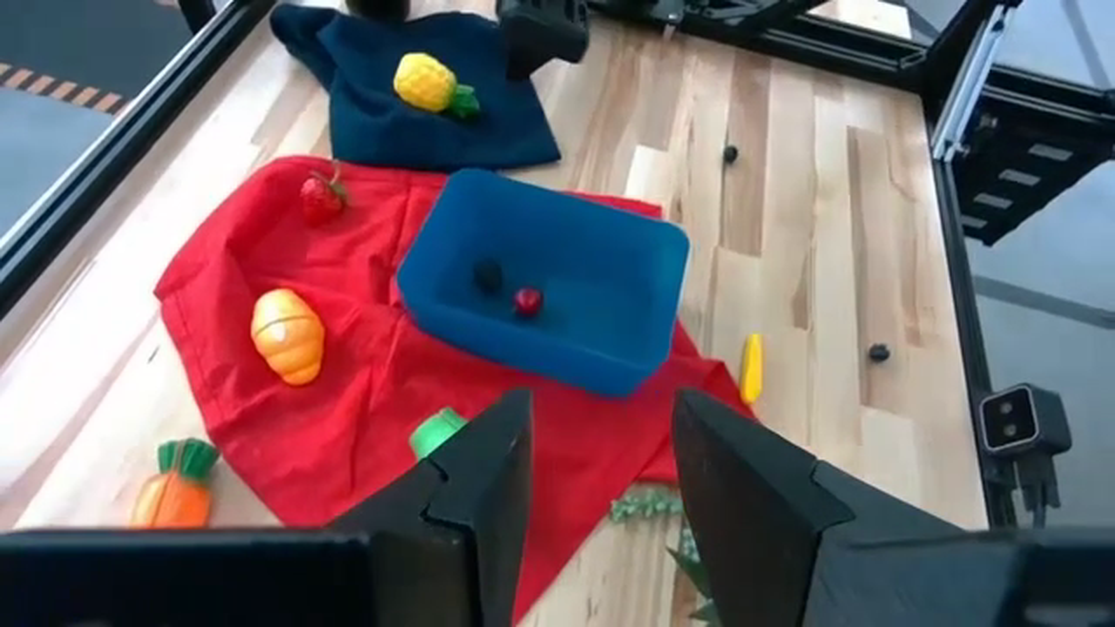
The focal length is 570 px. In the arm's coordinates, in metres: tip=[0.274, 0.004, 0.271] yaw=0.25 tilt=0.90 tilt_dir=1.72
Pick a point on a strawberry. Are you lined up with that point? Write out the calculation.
Strawberry: pixel (323, 195)
Going straight down, the gripper lands at: (523, 586)
Offset right in the picture ~ -0.173 m
Offset up in the picture ~ 0.278 m
Picture right, in the arm's axes = (cos(yaw), sin(yaw)) = (cos(0.25), sin(0.25)) = (0.969, 0.247)
Picture up, in the arm's axes = (-sin(yaw), cos(yaw)) = (-0.247, 0.969)
Move = offset right * picture right + offset up * picture up = -0.173 * (0.969, 0.247) + 0.278 * (-0.247, 0.969) = (-0.236, 0.227) m
New position = tip + move = (0.274, 0.004) + (-0.236, 0.227) = (0.038, 0.231) m
Length of the move = sqrt((-0.236)**2 + 0.227**2) = 0.327 m
Lined up (within 0.02 m)? 0.327 >= 0.02, so no
